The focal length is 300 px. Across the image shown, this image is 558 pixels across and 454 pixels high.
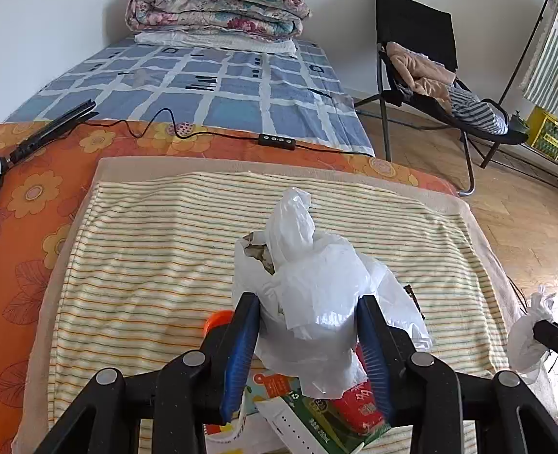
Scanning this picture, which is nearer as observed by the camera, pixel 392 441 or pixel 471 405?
pixel 471 405

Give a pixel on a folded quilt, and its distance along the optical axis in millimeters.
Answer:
(218,7), 914 millimeters

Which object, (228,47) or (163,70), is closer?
(163,70)

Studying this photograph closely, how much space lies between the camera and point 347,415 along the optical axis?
188 mm

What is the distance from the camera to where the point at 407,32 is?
1.20 meters

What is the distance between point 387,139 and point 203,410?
4.044ft

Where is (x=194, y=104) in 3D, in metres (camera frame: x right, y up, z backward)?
(-0.203, 0.284, -0.641)

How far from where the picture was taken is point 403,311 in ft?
0.49

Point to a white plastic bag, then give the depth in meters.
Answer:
(315, 288), 0.111 meters

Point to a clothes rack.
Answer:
[540,19]

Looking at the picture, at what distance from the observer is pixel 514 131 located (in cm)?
91.9

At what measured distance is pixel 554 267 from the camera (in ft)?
3.22

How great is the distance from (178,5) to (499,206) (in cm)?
173.4

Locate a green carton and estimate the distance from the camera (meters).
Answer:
[329, 420], 0.197 meters

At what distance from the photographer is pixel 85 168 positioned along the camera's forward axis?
1.321 feet

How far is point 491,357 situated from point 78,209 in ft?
1.94

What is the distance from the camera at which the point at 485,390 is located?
5.7 cm

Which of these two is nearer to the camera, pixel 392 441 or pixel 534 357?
pixel 534 357

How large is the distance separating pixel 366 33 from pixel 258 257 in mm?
1779

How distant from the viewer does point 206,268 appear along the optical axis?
1.028 feet

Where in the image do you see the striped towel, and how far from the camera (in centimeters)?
[150, 270], 29.8 centimeters

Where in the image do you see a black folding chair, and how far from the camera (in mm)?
(418,25), 1212 mm

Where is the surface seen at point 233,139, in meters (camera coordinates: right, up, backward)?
(-0.084, 0.156, -0.520)
